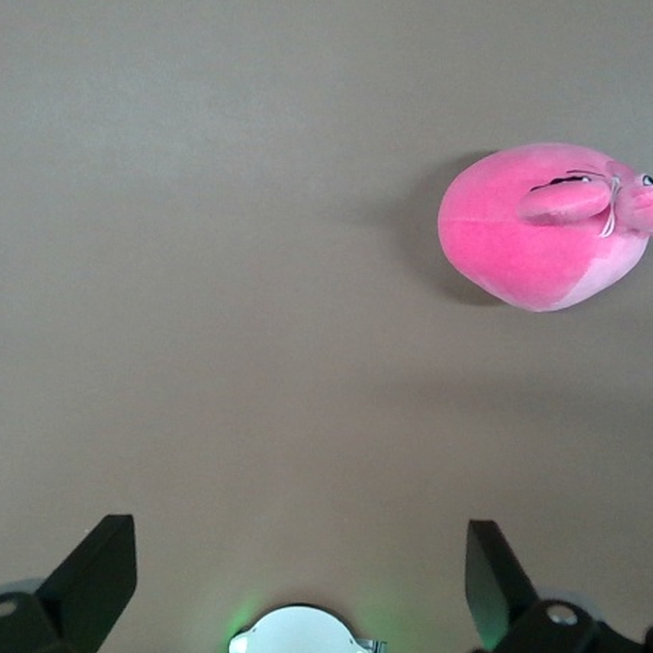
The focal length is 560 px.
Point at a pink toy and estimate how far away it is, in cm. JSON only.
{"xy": [546, 221], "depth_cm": 42.9}
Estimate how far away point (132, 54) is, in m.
0.56
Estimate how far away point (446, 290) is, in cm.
59.4
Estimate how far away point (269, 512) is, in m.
0.67
